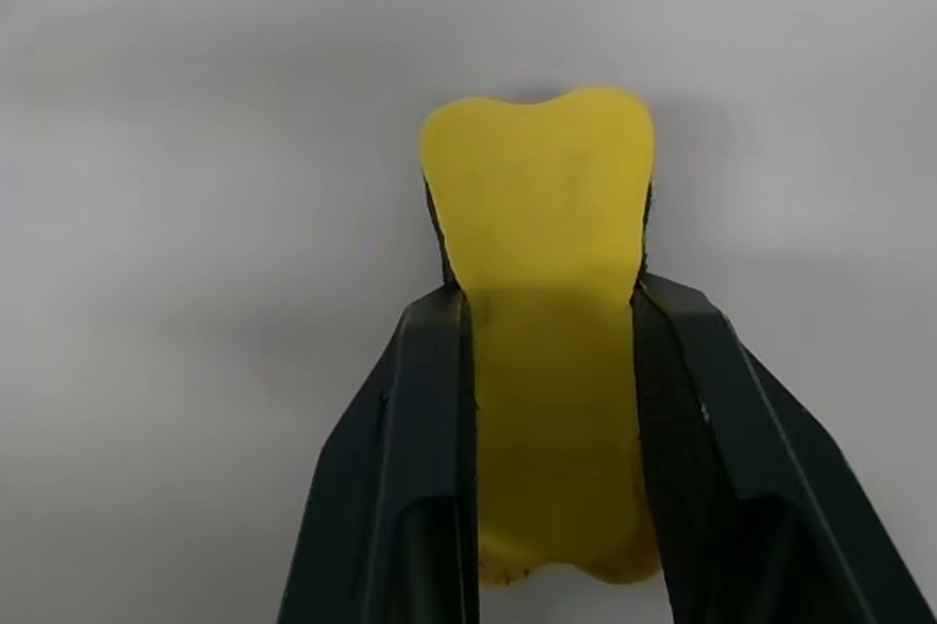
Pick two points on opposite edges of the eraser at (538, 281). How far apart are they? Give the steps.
True size ≈ 6.1 cm
Edge pixels: (536, 104), (543, 567)
Size in the image = √((543 − 536)² + (567 − 104)²) = 463 px
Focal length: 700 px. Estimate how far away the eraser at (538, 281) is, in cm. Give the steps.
Distance = focal length × true size / size in the image = 700 × 6.1 / 463 = 9.2 cm
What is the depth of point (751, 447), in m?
0.06
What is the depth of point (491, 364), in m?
0.09
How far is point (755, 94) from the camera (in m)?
0.13
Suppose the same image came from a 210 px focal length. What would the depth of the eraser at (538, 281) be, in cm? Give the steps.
Distance = focal length × true size / size in the image = 210 × 6.1 / 463 = 2.8 cm
